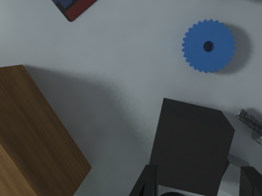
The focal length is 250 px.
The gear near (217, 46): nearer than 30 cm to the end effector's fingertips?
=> Yep
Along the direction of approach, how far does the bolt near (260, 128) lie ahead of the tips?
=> 11.8 cm in the pointing direction.
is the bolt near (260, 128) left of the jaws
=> Nope
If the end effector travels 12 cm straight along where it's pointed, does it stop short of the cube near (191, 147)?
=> Nope
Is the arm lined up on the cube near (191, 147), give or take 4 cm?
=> Yep
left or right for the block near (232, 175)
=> right
